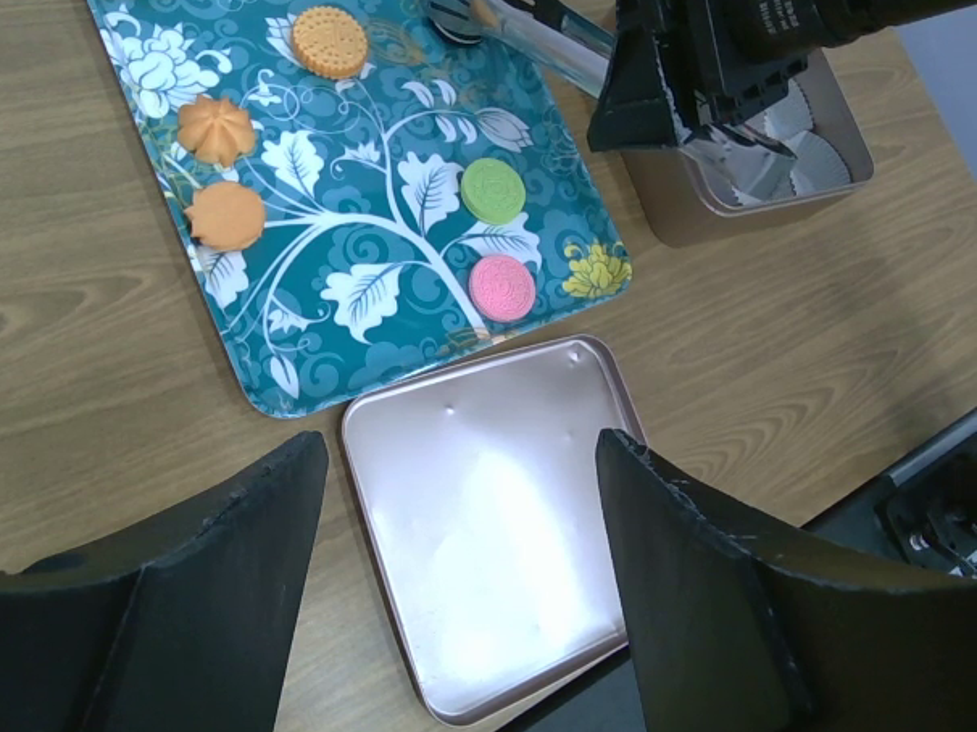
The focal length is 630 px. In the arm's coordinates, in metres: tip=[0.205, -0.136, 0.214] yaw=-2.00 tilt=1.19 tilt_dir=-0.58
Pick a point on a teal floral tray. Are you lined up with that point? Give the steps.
Teal floral tray: at (349, 302)
Where the gripper would land, going straight down: (333, 505)
Error right in the picture ≈ 0.002 m
Error up in the picture ≈ 0.115 m
Picture right, in the arm's axes = (cos(yaw), sin(yaw)) = (cos(-2.00), sin(-2.00)) = (-0.416, -0.909)
Picture up, in the arm's axes = (-sin(yaw), cos(yaw)) = (0.909, -0.416)
Move = error right × picture right + error up × picture up = 0.002 × (-0.416, -0.909) + 0.115 × (0.909, -0.416) = (0.104, -0.050) m
New position = tip + move = (0.205, -0.136) + (0.104, -0.050) = (0.309, -0.186) m
Distance to move = √(0.104² + (-0.050)²) = 0.115 m
Lined up (within 0.02 m)? 0.115 ≥ 0.02, so no
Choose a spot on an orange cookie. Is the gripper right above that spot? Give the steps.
Orange cookie: at (326, 36)
Where the gripper would land, going straight down: (333, 505)
Error right in the picture ≈ -0.022 m
Error up in the picture ≈ 0.284 m
Picture right, in the arm's axes = (cos(yaw), sin(yaw)) = (cos(-2.00), sin(-2.00)) = (-0.416, -0.909)
Picture up, in the arm's axes = (-sin(yaw), cos(yaw)) = (0.909, -0.416)
Move = error right × picture right + error up × picture up = -0.022 × (-0.416, -0.909) + 0.284 × (0.909, -0.416) = (0.267, -0.098) m
New position = tip + move = (0.205, -0.136) + (0.267, -0.098) = (0.472, -0.234) m
Distance to move = √(0.267² + (-0.098)²) = 0.284 m
Lined up (within 0.02 m)? 0.284 ≥ 0.02, so no
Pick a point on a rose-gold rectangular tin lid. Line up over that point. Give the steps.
Rose-gold rectangular tin lid: at (469, 455)
Where the gripper would land, going straight down: (333, 505)
Error right in the picture ≈ 0.078 m
Error up in the picture ≈ 0.030 m
Picture right, in the arm's axes = (cos(yaw), sin(yaw)) = (cos(-2.00), sin(-2.00)) = (-0.416, -0.909)
Picture up, in the arm's axes = (-sin(yaw), cos(yaw)) = (0.909, -0.416)
Move = error right × picture right + error up × picture up = 0.078 × (-0.416, -0.909) + 0.030 × (0.909, -0.416) = (-0.005, -0.083) m
New position = tip + move = (0.205, -0.136) + (-0.005, -0.083) = (0.200, -0.219) m
Distance to move = √((-0.005)² + (-0.083)²) = 0.083 m
Lined up to begin with (within 0.02 m)? 0.083 ≥ 0.02, so no
